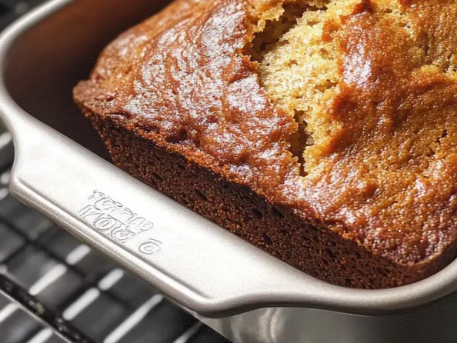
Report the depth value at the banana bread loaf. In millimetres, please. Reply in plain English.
The distance between the lens and the banana bread loaf is 401 millimeters.
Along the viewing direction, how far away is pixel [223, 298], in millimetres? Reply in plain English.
The scene depth at pixel [223, 298] is 336 millimeters.
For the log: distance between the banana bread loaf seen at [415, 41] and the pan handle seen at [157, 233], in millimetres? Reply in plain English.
The actual distance between the banana bread loaf seen at [415, 41] and the pan handle seen at [157, 233] is close to 93 millimeters.
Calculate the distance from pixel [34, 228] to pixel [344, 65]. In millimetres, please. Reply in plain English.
Between pixel [34, 228] and pixel [344, 65], the distance is 121 millimeters.
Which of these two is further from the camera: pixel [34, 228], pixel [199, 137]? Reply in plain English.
Between pixel [34, 228] and pixel [199, 137], the one lying at greater depth is pixel [34, 228].
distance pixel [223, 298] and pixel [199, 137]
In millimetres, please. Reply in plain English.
The actual distance between pixel [223, 298] and pixel [199, 137] is close to 63 millimeters.
